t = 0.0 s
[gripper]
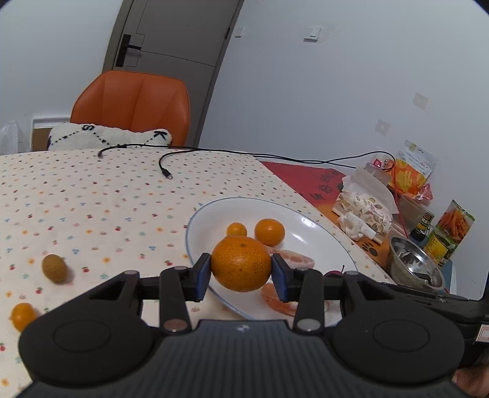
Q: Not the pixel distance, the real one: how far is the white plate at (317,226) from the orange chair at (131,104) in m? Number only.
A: 0.812
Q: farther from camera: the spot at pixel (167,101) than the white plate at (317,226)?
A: yes
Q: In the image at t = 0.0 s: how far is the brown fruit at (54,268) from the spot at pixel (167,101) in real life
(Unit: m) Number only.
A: 0.773
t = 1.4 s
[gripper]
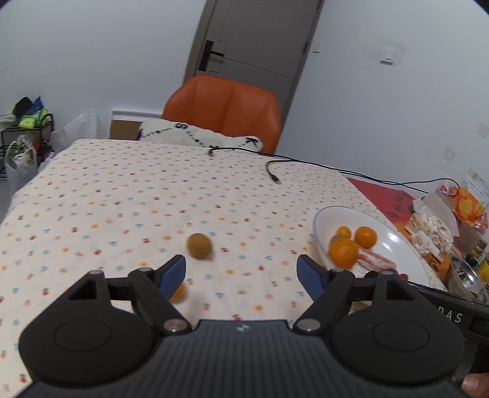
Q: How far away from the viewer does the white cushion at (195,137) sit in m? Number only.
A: 0.806
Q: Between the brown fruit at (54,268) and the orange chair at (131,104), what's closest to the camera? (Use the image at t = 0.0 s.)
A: brown fruit
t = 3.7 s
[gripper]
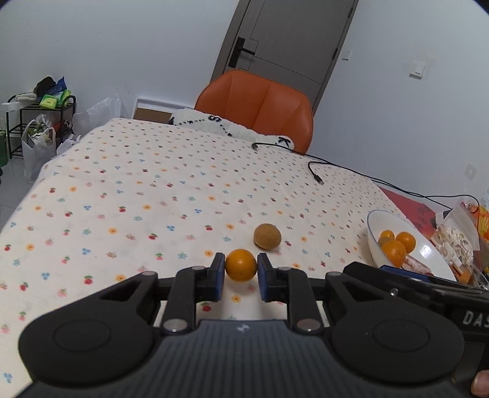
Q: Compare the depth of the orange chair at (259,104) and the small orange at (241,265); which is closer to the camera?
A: small orange
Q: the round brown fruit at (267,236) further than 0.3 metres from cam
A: no
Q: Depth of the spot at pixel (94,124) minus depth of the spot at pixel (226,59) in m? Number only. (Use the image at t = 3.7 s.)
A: -0.206
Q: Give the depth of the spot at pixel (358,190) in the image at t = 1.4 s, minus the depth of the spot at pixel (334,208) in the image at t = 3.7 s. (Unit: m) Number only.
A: 0.236
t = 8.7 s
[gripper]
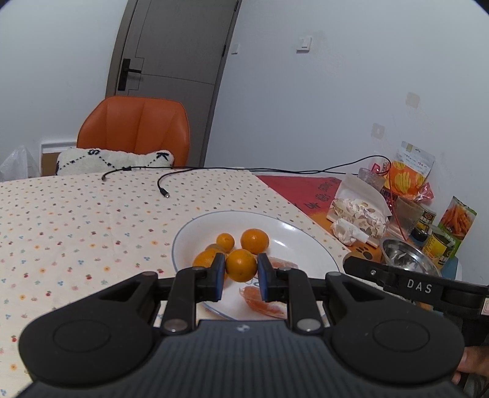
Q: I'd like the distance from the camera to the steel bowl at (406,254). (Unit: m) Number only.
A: 0.359
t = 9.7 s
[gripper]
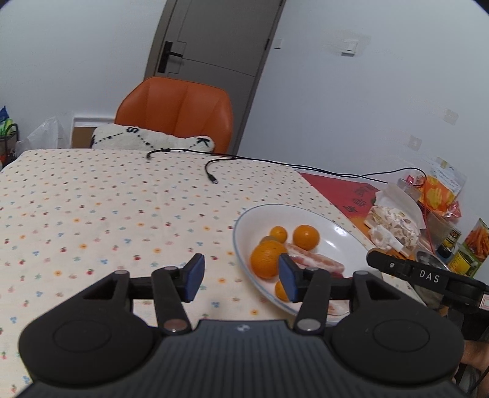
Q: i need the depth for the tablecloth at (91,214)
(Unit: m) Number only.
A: 0.252
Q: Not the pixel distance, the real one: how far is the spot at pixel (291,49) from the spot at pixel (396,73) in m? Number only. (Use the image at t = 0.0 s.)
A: 0.626
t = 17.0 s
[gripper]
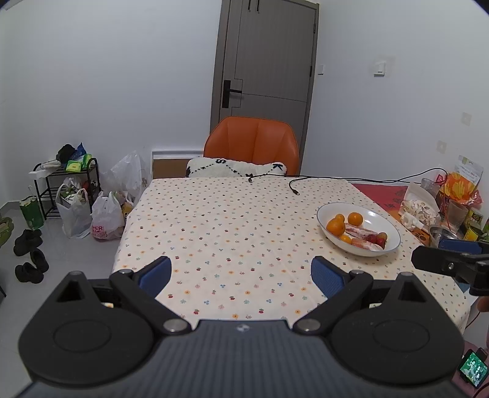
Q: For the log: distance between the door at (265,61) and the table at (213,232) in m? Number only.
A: 1.749
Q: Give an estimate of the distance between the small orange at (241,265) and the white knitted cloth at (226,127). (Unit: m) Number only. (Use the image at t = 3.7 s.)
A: 0.737
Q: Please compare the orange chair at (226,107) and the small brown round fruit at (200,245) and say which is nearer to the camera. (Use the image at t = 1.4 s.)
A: small brown round fruit
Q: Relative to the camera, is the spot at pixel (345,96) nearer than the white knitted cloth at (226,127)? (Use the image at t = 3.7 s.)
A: no
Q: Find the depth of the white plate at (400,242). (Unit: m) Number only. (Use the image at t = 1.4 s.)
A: 0.318
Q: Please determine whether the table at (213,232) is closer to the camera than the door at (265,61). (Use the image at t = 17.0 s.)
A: yes
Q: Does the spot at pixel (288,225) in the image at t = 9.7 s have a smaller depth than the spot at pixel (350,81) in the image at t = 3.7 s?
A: yes
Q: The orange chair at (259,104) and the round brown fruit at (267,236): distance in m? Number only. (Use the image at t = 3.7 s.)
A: 0.805
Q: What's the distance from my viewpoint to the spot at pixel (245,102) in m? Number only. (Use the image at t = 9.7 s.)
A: 1.743
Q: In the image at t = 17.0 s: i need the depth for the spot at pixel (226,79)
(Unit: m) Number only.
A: 1.651
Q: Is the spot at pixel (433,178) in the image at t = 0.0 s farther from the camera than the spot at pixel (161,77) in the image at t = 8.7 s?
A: no
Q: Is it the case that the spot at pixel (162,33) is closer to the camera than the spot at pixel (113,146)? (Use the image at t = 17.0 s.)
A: yes
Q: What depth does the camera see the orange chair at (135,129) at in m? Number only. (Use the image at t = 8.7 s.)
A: 0.826
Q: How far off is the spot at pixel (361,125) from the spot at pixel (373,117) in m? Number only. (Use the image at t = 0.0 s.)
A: 0.066
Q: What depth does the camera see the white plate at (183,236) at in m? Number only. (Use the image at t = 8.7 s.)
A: 0.268
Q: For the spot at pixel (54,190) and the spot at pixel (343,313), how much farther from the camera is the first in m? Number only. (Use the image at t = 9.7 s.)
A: 0.057
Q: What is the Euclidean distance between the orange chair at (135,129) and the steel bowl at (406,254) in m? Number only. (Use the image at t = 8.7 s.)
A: 0.990
